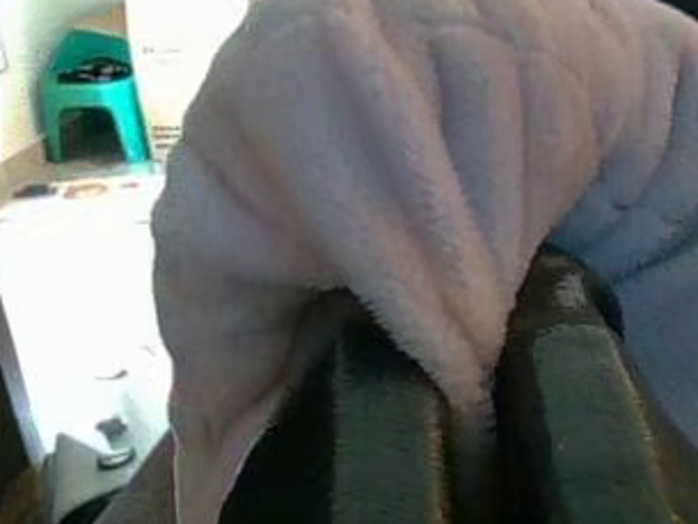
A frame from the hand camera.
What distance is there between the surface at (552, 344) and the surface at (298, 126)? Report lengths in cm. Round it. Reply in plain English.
Around 3 centimeters, point to point.
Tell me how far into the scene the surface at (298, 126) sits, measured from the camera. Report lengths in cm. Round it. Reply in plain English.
Depth: 8 centimeters.
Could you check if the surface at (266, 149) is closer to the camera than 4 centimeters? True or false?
false
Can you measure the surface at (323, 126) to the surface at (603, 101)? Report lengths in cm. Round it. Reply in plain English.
Somewhere around 3 centimeters.
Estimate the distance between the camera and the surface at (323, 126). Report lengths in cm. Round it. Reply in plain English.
I'd estimate 8 centimeters.
